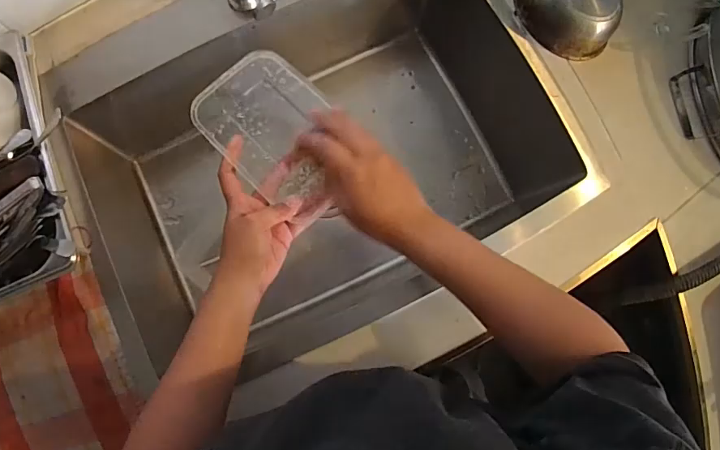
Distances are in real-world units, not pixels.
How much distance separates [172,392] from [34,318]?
0.761 ft

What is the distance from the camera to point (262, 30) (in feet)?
1.907

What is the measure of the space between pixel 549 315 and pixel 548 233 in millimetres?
188

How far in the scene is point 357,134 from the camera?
1.505 feet

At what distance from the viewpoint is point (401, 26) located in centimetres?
79.2

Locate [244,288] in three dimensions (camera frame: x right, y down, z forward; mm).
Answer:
(-103, 58, 441)

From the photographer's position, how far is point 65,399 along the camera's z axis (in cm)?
47.9

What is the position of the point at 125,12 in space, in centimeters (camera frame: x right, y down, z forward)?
(-28.8, -27.4, 54.3)

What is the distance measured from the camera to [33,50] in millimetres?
522

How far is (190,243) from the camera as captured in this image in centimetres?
71.1

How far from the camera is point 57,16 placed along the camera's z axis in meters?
0.522

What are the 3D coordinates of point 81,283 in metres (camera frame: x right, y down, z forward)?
(-0.307, 0.071, 0.495)

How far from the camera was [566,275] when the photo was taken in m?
0.576

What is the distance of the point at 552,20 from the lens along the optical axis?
1.795 ft
